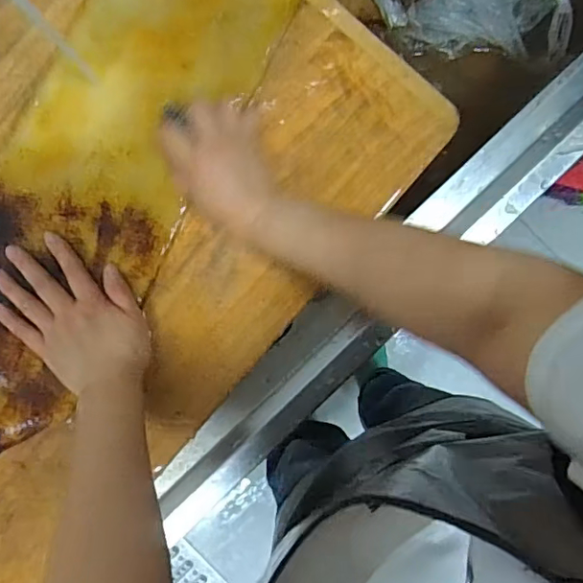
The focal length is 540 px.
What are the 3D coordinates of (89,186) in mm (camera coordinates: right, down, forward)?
(-178, -93, 467)

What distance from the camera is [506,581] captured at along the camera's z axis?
0.187 m

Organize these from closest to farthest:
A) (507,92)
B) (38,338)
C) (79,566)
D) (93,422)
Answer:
(79,566) → (93,422) → (38,338) → (507,92)

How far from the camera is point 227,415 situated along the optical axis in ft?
1.713

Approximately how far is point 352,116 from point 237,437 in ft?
1.048

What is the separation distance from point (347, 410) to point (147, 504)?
37.47 inches

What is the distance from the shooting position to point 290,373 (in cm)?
51.9

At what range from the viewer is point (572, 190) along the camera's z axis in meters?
1.199

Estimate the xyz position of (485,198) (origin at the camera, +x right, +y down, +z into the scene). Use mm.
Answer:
(185, -89, 505)

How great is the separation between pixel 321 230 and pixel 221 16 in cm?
22.5

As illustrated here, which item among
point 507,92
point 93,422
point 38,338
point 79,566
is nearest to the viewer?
point 79,566

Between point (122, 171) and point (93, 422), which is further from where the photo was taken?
point (122, 171)

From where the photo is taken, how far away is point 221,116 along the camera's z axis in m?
0.435

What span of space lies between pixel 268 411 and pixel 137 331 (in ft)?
0.497

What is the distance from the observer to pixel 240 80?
0.465 metres

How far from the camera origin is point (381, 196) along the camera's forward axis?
0.479 m

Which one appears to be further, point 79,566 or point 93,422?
point 93,422

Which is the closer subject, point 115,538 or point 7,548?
point 115,538

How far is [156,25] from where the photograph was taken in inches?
18.12

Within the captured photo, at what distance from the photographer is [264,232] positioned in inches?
16.57

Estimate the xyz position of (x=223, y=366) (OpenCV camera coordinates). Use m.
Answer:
(-0.061, 0.067, 0.486)

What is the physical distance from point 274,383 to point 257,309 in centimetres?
8.1

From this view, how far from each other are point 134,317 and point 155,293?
0.034m
